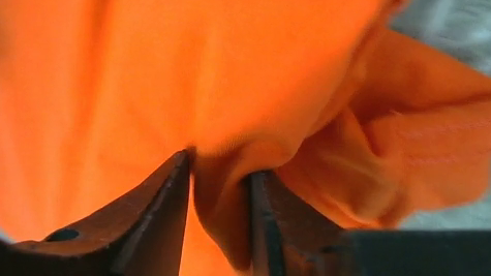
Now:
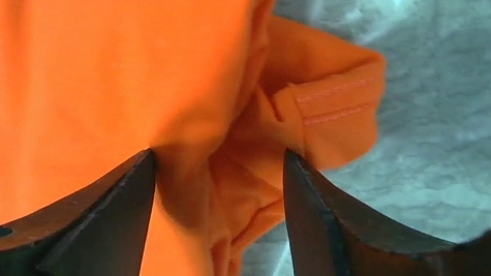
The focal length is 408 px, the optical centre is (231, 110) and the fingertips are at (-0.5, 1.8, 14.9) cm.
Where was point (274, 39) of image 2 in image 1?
[381, 57]
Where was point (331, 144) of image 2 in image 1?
[434, 188]
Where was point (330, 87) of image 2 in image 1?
[443, 123]
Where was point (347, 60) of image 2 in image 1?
[468, 90]
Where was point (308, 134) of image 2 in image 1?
[409, 175]
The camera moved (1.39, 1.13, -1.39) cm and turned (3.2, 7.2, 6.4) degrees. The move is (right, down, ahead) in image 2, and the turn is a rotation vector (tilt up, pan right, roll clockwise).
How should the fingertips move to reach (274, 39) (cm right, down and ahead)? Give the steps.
Match in image 1: (381, 57)
Lens distortion: small
Corrected for the turn = (381, 57) rotated by (-3.2, -7.2, -6.4) degrees = (319, 69)
Disparity in x = 319 - 274 = 45 px
Pixels from centre = 319 - 231 = 88 px
Depth = (focal length × move right - pixels from centre × move ahead) / disparity = (408 × 1.39 - 88 × (-1.39)) / 45 = (567.12 - (-122.32)) / 45 = 689.44 / 45 = 15.3 cm
Right of the camera = (x - centre x) × depth / focal length = (274 - 231) × 15.3 / 408 = 1.6 cm
Down from the camera = (y - centre y) × depth / focal length = (39 - 110) × 15.3 / 408 = -2.7 cm
From the fingertips = (right, down, depth) - fingertips = (1.6, -2.7, 15.3) - (-0.5, 1.8, 14.9) = (2.1, -4.5, 0.4) cm
Would the fingertips close on that exact spot? no
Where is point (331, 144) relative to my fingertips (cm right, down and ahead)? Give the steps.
Match in image 1: (434, 188)
Lens distortion: small
Corrected for the turn = (434, 188) rotated by (-3.2, -7.2, -6.4) degrees = (383, 188)
Disparity in x = 383 - 331 = 52 px
Pixels from centre = 383 - 231 = 152 px
Depth = (focal length × move right - pixels from centre × move ahead) / disparity = (408 × 1.39 - 152 × (-1.39)) / 52 = (567.12 - (-211.28)) / 52 = 778.4 / 52 = 15.0 cm
Right of the camera = (x - centre x) × depth / focal length = (331 - 231) × 15.0 / 408 = 3.7 cm
Down from the camera = (y - centre y) × depth / focal length = (144 - 110) × 15.0 / 408 = 1.2 cm
From the fingertips = (right, down, depth) - fingertips = (3.7, 1.2, 15.0) - (-0.5, 1.8, 14.9) = (4.2, -0.6, 0.1) cm
Would the fingertips close on that exact spot? maybe
